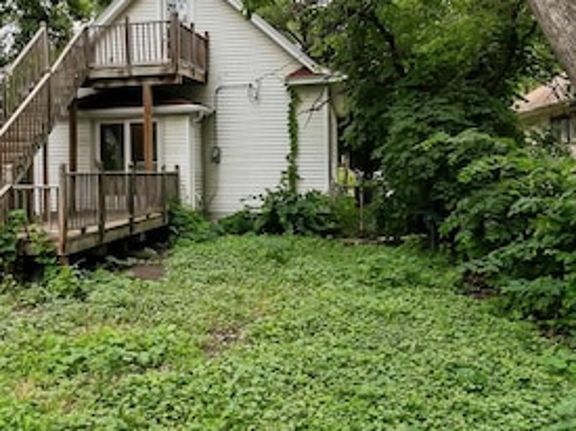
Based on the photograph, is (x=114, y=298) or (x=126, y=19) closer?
(x=114, y=298)

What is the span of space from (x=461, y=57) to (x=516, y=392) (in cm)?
684

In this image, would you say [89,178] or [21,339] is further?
[89,178]

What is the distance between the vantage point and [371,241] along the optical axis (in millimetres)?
12161

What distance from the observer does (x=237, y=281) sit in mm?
7696

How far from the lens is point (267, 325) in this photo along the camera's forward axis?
18.1ft

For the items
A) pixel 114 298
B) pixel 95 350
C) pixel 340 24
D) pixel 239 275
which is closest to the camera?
pixel 95 350

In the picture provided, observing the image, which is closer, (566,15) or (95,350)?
(95,350)

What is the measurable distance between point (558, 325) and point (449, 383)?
2015 millimetres

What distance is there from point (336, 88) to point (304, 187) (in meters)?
2.31

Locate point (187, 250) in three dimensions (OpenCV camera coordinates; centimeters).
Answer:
(-184, 59, 1022)

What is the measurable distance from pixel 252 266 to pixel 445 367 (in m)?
4.44

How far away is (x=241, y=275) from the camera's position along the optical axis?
8014 mm

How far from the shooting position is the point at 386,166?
9.55 meters

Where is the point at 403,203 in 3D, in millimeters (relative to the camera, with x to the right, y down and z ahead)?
(1797, -234, 9866)

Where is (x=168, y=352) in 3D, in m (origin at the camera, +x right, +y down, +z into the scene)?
(-0.99, 1.10, 4.70)

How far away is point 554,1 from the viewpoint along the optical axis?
22.1 feet

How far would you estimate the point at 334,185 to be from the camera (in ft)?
43.9

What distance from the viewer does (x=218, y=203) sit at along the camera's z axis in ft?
43.9

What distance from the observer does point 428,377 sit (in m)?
4.32

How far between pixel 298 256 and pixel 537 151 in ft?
12.3

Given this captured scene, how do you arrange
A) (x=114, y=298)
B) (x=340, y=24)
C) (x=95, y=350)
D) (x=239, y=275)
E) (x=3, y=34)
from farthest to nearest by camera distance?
(x=3, y=34)
(x=340, y=24)
(x=239, y=275)
(x=114, y=298)
(x=95, y=350)

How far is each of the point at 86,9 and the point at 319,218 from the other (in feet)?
29.5
